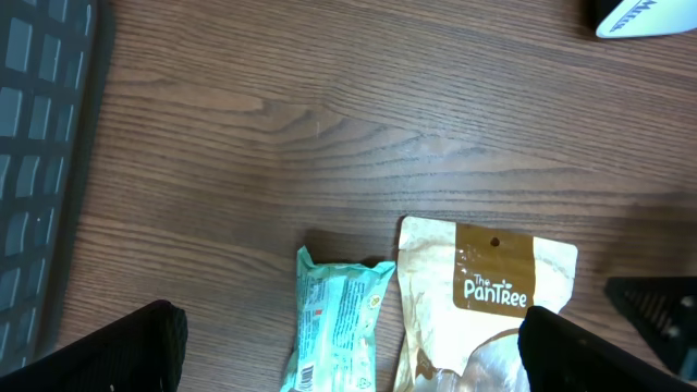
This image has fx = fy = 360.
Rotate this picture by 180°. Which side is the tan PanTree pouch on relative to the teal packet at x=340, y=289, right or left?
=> left
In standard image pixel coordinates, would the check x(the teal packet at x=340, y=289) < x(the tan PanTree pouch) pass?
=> yes
